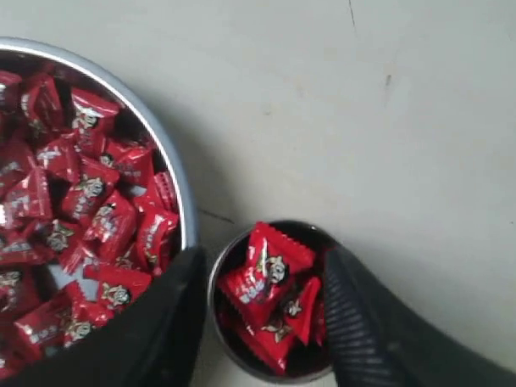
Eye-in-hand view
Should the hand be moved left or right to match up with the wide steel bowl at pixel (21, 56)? left
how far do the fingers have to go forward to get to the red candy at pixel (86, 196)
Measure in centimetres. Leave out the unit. 11.8
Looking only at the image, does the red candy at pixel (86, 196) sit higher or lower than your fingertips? higher
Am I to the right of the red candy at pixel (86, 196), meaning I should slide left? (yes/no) yes
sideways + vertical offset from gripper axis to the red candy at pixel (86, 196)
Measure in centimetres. 10.2 left / 2.8 down
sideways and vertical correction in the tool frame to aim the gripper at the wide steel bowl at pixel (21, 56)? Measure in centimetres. 13.6 left / 4.7 up
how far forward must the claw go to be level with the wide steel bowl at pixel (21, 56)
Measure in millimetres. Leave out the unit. 143
